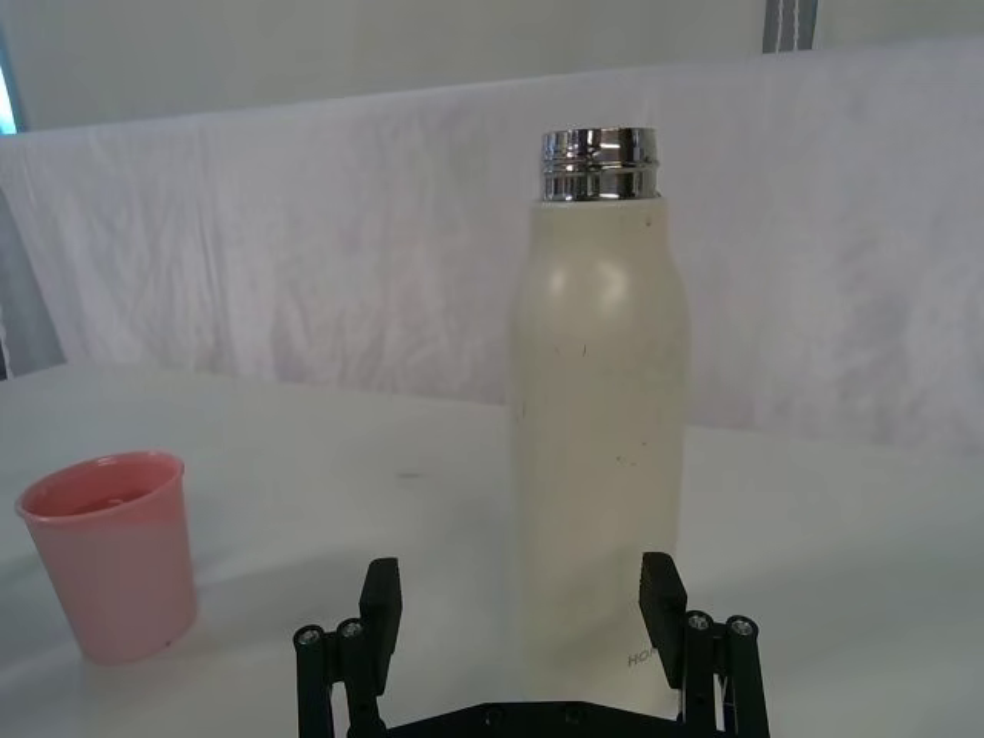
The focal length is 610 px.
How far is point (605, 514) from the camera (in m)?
0.217
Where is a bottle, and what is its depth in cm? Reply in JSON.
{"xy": [600, 352], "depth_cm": 19.9}
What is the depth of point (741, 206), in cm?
52.1
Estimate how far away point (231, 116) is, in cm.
70.0
